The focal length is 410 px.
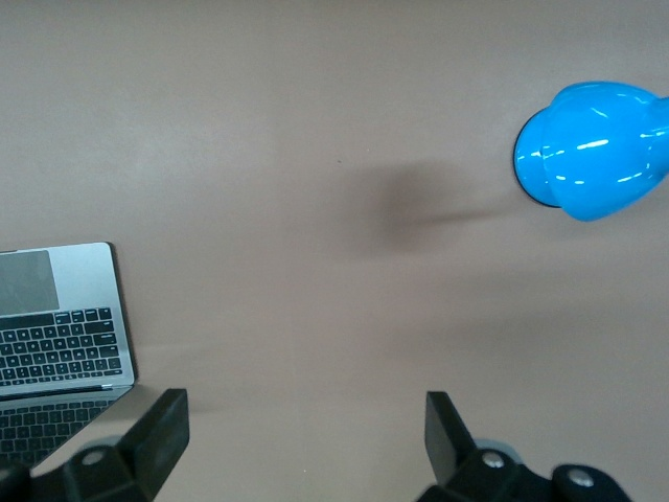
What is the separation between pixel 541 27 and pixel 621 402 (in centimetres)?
55.6

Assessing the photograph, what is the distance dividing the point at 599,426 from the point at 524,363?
0.529ft

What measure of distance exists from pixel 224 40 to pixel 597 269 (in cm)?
60.8

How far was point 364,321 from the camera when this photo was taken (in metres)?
0.58

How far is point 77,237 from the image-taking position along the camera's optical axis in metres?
0.56

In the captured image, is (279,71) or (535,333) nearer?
(279,71)

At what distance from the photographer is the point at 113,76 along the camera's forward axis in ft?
1.74

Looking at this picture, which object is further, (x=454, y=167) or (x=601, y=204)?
(x=454, y=167)

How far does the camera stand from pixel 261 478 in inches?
24.33

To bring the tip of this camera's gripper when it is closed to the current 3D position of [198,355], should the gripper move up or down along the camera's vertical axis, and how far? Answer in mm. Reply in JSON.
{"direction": "down", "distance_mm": 90}

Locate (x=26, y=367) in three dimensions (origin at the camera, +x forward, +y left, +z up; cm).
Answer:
(58.0, 44.9, -16.6)

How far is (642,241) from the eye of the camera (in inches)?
22.65

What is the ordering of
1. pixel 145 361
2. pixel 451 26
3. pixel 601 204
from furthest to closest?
pixel 145 361
pixel 451 26
pixel 601 204

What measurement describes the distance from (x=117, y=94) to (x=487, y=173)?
0.51 meters

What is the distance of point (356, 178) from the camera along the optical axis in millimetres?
556

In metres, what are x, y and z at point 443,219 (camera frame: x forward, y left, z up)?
(0.566, -0.149, 0.047)

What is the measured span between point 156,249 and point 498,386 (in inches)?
21.13

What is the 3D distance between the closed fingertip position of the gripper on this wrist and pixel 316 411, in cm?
47.5

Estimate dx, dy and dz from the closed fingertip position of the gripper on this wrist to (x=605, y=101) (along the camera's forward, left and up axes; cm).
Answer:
(14.8, -22.0, 17.7)

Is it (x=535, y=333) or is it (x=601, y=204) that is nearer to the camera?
(x=601, y=204)

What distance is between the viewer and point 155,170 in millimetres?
549

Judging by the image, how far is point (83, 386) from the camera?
23.05 inches

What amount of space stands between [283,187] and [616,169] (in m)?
0.38

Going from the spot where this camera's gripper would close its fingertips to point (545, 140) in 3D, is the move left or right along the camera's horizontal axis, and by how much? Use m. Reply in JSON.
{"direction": "right", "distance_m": 0.185}

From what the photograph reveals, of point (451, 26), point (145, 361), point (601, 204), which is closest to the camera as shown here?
point (601, 204)

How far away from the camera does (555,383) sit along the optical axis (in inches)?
23.77

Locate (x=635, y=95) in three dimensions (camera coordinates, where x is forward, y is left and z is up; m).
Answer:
(0.302, -0.224, 0.118)
